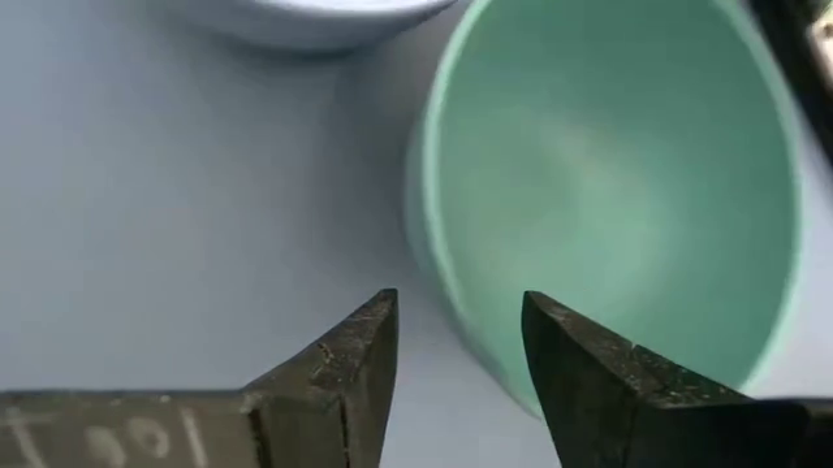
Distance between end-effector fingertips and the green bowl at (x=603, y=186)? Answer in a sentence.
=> The gap from the gripper tips to the green bowl at (x=603, y=186) is around 12.8 centimetres.
